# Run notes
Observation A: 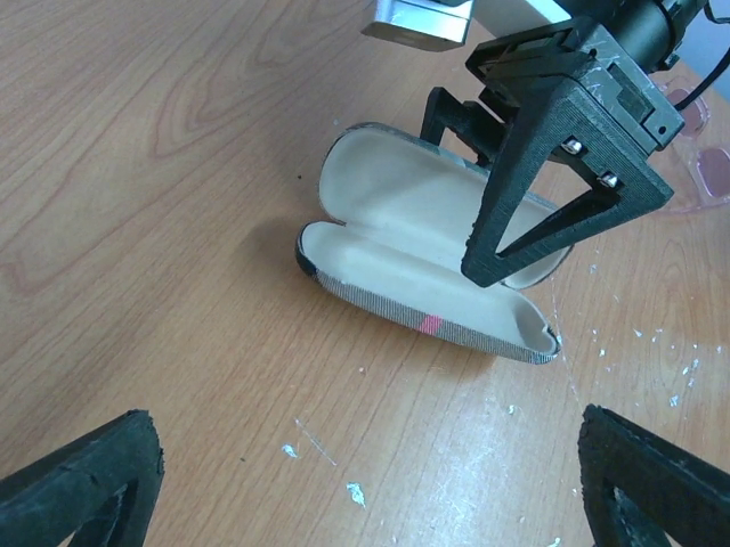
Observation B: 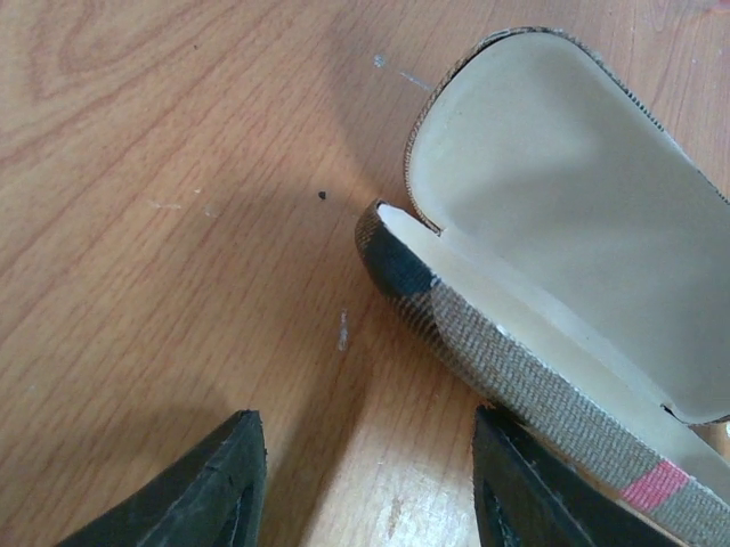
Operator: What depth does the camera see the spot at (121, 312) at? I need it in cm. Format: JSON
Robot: {"estimate_cm": 9.2}
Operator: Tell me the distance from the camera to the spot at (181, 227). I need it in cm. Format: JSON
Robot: {"estimate_cm": 10.3}
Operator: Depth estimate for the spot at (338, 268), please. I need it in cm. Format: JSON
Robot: {"estimate_cm": 12.0}
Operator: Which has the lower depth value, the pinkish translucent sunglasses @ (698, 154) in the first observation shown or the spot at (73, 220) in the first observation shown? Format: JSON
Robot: {"estimate": "spot at (73, 220) in the first observation shown"}
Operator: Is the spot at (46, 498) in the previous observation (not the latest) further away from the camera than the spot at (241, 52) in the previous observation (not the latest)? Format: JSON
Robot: {"estimate": false}
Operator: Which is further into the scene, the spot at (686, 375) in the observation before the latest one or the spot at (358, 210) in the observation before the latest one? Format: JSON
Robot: {"estimate": "spot at (686, 375) in the observation before the latest one"}
